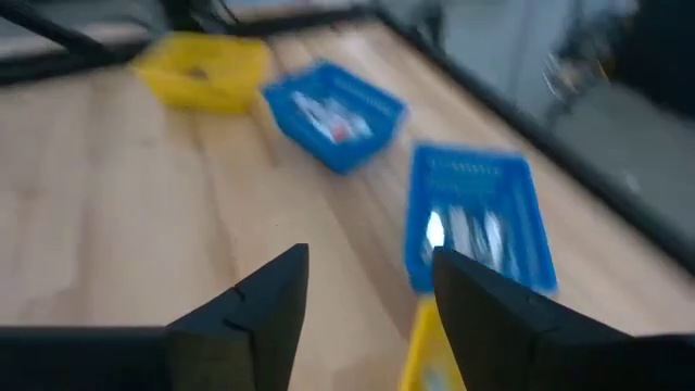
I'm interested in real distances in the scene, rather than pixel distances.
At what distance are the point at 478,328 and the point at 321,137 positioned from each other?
1.057 feet

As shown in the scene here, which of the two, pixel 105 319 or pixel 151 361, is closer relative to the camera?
pixel 151 361

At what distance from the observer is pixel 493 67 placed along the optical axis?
2.201m

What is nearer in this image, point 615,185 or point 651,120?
point 615,185

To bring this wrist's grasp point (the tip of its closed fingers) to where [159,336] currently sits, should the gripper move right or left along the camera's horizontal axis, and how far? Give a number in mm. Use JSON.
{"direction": "left", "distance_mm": 29}

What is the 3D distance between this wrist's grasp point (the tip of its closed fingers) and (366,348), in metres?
0.202

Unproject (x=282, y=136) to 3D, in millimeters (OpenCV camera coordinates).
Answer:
(-80, -80, 458)

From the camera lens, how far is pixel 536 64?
85.18 inches

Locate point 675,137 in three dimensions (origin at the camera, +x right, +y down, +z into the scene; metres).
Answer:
(1.657, -0.303, 1.747)

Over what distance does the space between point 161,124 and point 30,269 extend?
0.225 m

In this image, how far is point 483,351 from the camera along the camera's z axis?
7.4 cm

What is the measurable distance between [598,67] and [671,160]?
2.321 ft

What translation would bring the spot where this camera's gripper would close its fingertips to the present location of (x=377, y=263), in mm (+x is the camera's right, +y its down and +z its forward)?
(20, 43, 225)

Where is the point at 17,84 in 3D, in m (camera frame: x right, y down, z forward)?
(-0.500, -0.174, 0.535)

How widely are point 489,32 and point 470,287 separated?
8.794 ft

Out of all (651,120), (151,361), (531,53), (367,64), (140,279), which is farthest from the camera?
(531,53)

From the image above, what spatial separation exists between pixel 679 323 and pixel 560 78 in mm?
2164

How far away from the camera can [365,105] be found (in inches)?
17.94

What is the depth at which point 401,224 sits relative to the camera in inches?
14.37

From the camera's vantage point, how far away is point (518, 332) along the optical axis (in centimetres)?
6.2

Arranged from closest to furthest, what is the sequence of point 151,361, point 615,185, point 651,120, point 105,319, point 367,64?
point 151,361 < point 105,319 < point 615,185 < point 367,64 < point 651,120

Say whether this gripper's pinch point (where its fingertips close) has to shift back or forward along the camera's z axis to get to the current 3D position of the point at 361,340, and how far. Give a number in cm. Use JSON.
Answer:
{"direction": "forward", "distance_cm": 17.8}

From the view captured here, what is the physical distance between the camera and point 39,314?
0.979 feet

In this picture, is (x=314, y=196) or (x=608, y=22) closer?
(x=314, y=196)

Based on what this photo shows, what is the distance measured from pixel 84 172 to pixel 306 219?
10.85 inches

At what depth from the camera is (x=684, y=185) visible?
1543 millimetres

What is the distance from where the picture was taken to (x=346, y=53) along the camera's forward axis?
604 millimetres
